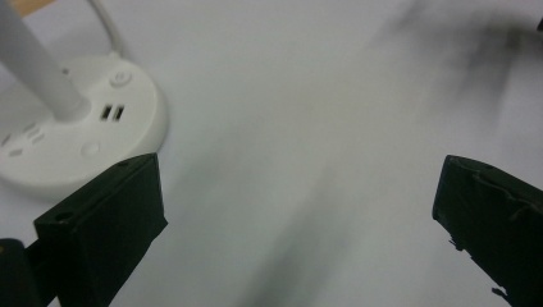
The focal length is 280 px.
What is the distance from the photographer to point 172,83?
25.1cm

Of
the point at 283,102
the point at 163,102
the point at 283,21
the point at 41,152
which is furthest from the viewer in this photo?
the point at 283,21

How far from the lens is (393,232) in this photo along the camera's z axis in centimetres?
19.3

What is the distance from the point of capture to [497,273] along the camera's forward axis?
0.07m

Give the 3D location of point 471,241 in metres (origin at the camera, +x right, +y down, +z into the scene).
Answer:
(0.055, 0.024, 0.075)

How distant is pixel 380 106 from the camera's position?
0.816ft

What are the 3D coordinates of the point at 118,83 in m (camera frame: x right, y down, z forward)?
(-0.115, -0.053, 0.208)

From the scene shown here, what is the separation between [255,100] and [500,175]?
0.643 ft

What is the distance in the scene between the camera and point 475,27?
31.1cm

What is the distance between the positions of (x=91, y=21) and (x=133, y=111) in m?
0.17

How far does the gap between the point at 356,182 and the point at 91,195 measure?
180 millimetres

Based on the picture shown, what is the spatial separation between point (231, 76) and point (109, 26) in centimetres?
14.3

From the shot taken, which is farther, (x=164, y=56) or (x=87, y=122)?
(x=164, y=56)

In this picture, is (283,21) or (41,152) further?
(283,21)

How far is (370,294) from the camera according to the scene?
0.17 meters

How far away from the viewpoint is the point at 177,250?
180 millimetres

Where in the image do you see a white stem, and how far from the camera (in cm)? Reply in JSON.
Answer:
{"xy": [35, 63], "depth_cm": 15.2}

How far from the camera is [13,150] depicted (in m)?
0.18
